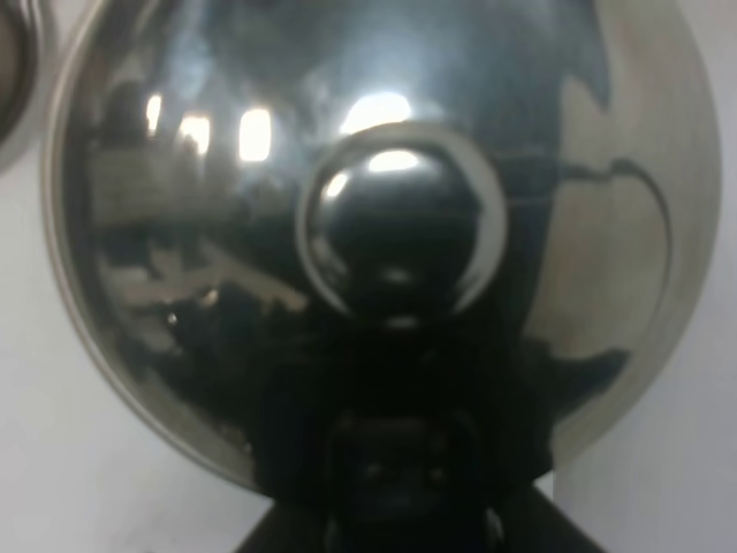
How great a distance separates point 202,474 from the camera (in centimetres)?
25.3

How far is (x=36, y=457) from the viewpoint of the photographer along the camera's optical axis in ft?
0.733

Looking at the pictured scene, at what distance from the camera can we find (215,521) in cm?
25.8

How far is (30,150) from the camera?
0.212 meters

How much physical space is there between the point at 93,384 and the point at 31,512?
0.144 ft

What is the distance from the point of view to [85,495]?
23.3 cm

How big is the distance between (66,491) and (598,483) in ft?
0.832

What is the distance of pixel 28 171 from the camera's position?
213mm

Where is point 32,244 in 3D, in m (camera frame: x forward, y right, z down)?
(0.216, -0.103, -0.011)

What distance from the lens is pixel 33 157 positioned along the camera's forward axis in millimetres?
213

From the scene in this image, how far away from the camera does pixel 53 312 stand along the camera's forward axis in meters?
0.221

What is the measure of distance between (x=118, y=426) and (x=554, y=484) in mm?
209

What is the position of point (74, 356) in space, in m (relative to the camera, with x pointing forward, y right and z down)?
(0.226, -0.095, 0.024)

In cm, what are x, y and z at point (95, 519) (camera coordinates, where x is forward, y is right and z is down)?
(23.5, -9.1, 8.0)

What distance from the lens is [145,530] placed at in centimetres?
24.4
